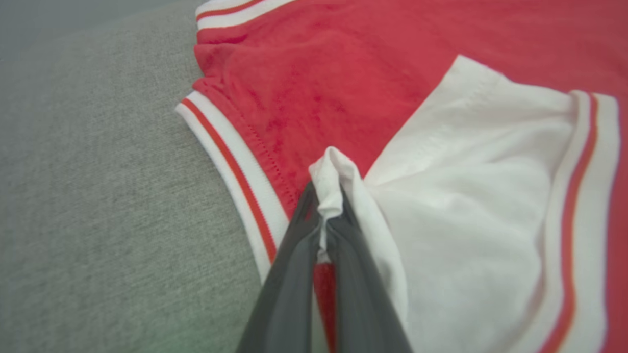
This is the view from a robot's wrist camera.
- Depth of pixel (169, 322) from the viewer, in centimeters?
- 8.0cm
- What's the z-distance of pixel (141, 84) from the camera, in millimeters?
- 135mm
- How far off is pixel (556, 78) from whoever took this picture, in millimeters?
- 118mm
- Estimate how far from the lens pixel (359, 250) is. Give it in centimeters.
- 7.2cm
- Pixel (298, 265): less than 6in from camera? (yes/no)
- Yes
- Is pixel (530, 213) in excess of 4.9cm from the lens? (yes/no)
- Yes
